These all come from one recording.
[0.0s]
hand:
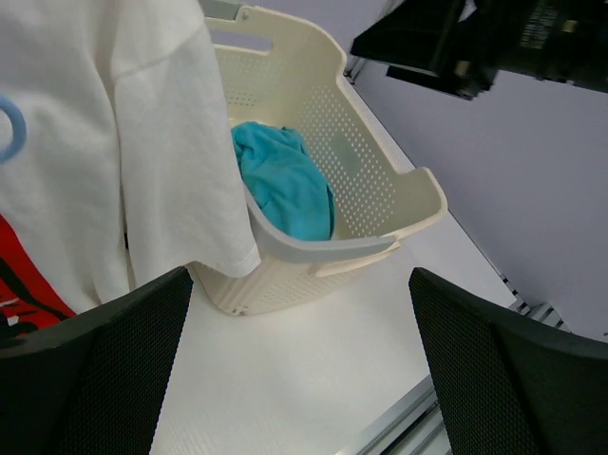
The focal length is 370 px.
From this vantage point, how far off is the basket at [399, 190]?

19.3 inches

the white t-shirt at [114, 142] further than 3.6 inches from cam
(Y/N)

Y

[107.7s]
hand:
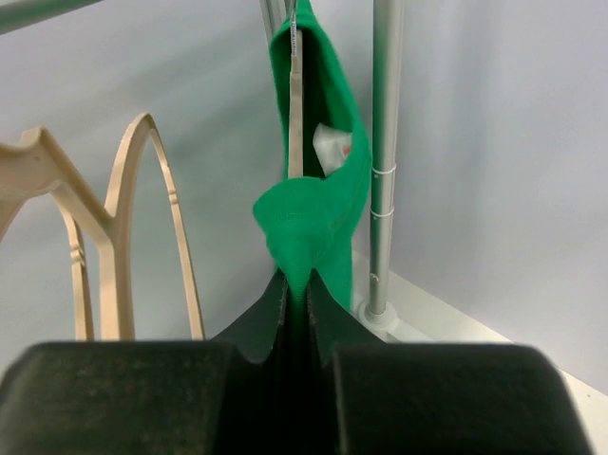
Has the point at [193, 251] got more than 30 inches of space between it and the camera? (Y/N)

N

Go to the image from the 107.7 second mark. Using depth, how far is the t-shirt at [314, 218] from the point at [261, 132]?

14.2 inches

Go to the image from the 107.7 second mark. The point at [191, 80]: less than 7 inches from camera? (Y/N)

N

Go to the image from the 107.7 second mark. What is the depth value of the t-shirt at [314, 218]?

5.7 inches

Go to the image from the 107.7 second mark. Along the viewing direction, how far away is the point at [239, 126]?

17.6 inches

